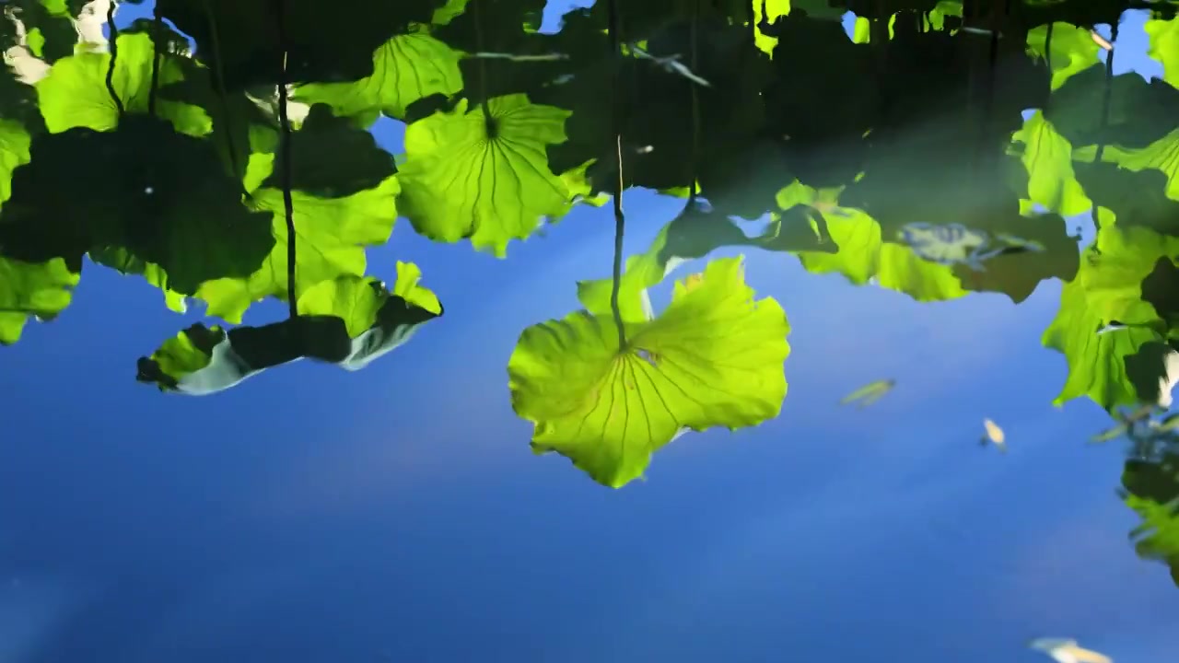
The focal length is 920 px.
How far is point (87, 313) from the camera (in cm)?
115.9
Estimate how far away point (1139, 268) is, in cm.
122.7
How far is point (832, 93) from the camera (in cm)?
121.8
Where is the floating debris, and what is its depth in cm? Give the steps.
Pixel: (670, 65)
Opposite edges: (631, 46), (711, 84)
Size in pixels = sqrt((711 - 631)^2 + (84 - 46)^2) = 89 px
Real size: about 12.0 cm
Distance = focal length * real size / size in pixels = 920 * 12.0 / 89 = 124.0 cm
